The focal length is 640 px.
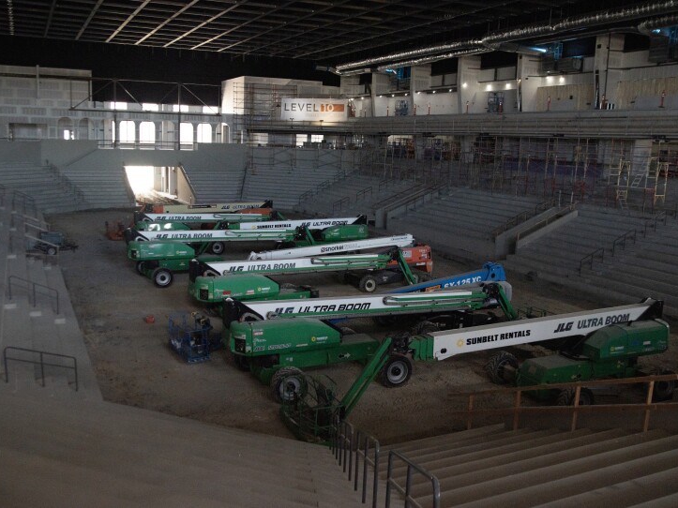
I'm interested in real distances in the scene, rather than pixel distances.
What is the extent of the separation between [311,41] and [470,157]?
44.6ft

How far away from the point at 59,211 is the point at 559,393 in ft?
104

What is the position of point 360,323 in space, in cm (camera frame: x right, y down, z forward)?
(57, 184, 1697)

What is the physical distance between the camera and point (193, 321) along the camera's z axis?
16268mm

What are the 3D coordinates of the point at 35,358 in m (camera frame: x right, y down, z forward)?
(-5.72, 1.97, 12.06)

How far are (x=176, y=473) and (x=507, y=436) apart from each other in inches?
212

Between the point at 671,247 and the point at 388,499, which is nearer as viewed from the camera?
the point at 388,499

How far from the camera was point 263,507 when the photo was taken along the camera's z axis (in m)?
5.41

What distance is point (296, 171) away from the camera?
4401cm

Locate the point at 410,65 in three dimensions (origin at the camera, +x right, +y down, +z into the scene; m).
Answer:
(4.57, -12.12, 41.32)

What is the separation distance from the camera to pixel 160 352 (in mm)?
14258

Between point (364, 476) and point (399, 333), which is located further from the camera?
point (399, 333)

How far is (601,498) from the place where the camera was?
17.4ft

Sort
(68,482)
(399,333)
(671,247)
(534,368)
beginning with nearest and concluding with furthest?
(68,482) < (534,368) < (399,333) < (671,247)

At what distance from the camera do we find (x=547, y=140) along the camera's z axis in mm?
31661

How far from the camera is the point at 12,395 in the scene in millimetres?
9018

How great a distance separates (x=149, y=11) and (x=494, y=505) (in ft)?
111

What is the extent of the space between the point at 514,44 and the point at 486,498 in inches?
1209

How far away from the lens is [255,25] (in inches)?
1461

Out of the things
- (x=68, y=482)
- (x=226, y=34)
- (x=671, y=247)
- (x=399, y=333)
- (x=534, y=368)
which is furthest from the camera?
(x=226, y=34)

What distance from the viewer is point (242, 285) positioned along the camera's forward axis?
53.6 ft

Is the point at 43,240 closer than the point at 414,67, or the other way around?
the point at 43,240

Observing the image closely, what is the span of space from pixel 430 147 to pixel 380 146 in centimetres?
408
